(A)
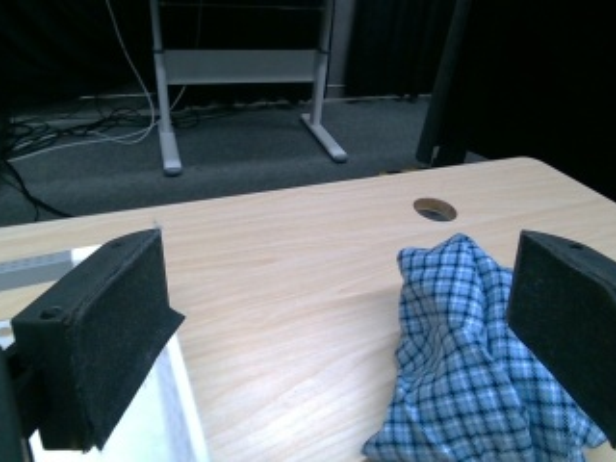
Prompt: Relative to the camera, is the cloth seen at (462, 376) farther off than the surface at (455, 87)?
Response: No

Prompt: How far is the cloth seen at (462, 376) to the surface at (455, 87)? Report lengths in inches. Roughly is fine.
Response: 50 in

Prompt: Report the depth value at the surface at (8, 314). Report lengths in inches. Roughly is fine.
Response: 11 in

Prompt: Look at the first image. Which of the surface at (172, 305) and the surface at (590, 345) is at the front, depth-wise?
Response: The surface at (590, 345)

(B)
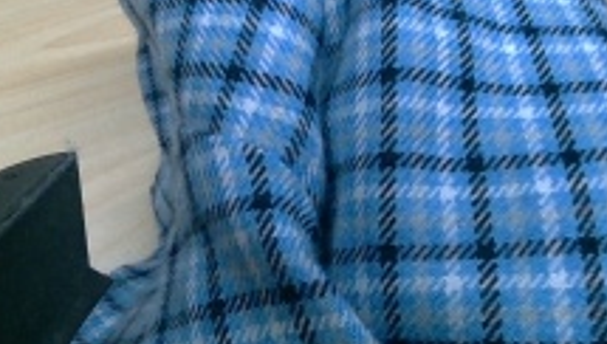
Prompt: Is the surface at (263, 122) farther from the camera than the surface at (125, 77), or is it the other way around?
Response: The surface at (125, 77)

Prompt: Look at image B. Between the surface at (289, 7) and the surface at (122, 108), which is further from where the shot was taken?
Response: The surface at (122, 108)

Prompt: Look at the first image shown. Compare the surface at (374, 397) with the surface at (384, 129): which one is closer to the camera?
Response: The surface at (374, 397)

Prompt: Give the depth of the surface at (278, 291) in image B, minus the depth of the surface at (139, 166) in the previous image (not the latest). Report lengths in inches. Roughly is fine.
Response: -66 in

